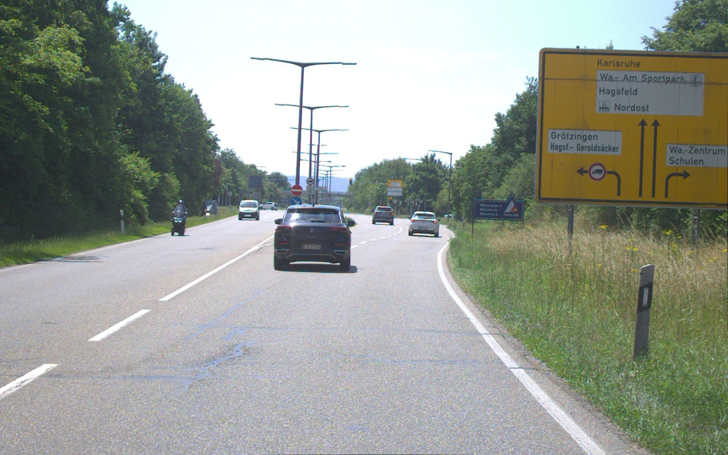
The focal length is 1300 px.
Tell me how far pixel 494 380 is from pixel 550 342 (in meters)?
2.61

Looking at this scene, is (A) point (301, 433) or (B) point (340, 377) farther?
(B) point (340, 377)

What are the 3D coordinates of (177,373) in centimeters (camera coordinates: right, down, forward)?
(-163, 133, 1154)

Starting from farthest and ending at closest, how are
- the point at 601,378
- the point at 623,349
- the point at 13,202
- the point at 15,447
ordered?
1. the point at 13,202
2. the point at 623,349
3. the point at 601,378
4. the point at 15,447

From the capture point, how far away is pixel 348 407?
32.4 ft

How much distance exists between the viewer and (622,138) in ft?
86.2

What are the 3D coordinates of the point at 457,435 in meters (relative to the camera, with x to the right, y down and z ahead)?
(0.64, 1.41, 8.67)

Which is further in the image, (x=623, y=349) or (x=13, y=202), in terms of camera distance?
(x=13, y=202)

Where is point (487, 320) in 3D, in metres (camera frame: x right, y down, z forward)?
(1.72, 1.32, 17.74)

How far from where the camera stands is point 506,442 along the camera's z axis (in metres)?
8.52

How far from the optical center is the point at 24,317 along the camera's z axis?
666 inches

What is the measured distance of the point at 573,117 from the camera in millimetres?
26254

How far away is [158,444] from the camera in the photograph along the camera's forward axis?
8296mm

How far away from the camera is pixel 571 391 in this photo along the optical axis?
36.2 feet

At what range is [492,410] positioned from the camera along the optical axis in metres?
9.84

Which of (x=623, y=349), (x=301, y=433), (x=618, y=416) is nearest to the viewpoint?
(x=301, y=433)

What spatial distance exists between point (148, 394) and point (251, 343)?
4.03 m

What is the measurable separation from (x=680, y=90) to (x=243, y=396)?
17892 millimetres

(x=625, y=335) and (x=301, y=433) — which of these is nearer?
(x=301, y=433)

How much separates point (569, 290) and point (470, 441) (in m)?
14.3

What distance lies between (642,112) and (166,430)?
19167 millimetres

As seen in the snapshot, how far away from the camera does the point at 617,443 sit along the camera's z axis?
337 inches

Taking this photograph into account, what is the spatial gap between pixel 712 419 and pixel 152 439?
148 inches
